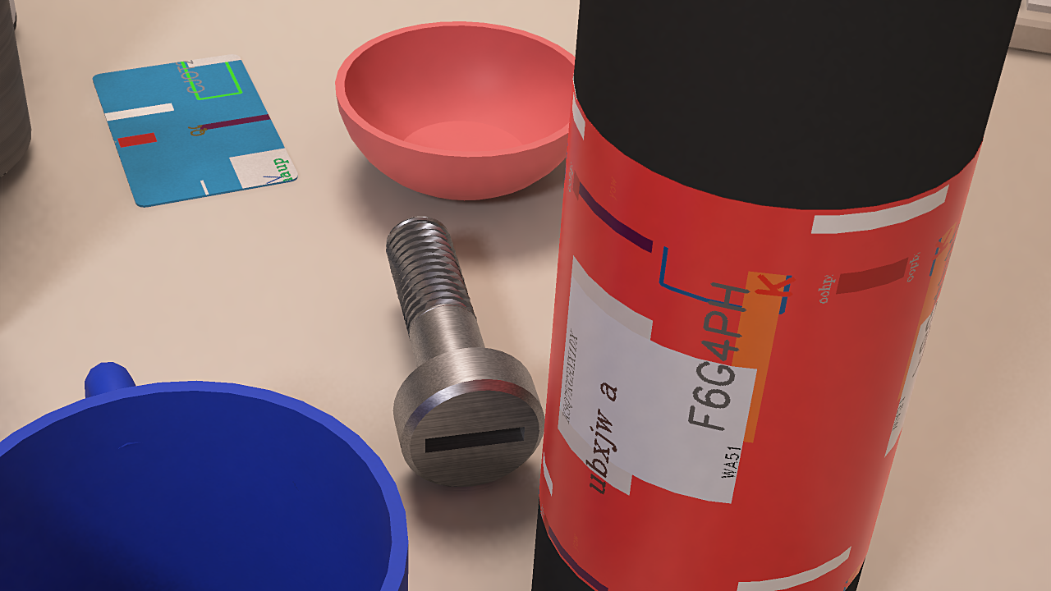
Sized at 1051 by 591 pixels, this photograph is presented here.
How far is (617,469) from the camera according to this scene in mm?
311

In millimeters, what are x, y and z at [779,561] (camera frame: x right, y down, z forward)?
(52, 54, 316)

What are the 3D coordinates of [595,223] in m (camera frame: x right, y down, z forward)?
(0.013, -0.013, 0.285)

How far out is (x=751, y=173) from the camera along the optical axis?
0.257 metres

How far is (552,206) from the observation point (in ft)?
1.690

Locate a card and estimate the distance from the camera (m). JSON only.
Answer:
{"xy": [191, 130], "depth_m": 0.538}

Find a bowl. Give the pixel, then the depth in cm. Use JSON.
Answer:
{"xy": [459, 107], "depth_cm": 54.7}

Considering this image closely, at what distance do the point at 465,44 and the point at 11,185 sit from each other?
16.0cm

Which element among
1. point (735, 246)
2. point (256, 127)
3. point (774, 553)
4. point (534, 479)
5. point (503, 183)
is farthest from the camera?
point (256, 127)

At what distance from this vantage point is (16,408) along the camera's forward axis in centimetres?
42.7

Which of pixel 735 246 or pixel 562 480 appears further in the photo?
pixel 562 480

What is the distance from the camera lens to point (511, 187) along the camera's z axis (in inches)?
19.56

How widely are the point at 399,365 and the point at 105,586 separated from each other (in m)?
0.132

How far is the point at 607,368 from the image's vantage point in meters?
0.299

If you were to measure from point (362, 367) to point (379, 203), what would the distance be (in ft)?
0.267

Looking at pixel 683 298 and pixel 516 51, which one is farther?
pixel 516 51

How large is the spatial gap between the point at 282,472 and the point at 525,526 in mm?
98

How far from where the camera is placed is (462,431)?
0.397 m

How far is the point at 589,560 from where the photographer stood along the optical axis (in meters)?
0.332
